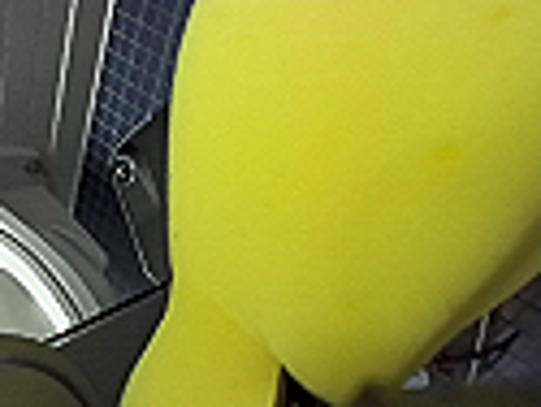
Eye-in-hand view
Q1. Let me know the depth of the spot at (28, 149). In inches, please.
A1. 40.0 in

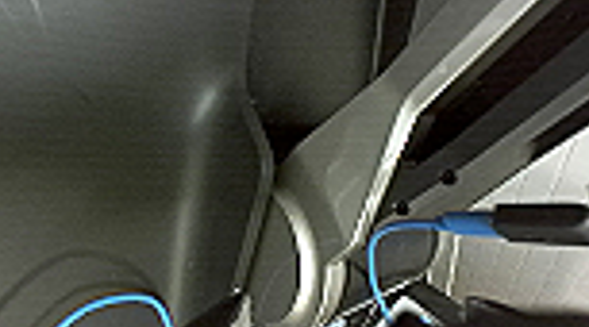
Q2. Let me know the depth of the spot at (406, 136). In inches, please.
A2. 7.7 in

